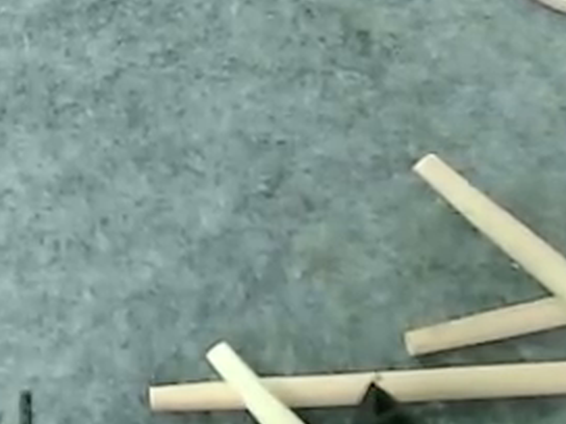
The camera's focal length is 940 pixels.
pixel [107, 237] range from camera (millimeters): 165
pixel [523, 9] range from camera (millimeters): 192
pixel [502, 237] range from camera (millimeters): 169
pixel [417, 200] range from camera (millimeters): 174
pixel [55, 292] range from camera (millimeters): 160
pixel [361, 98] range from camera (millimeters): 181
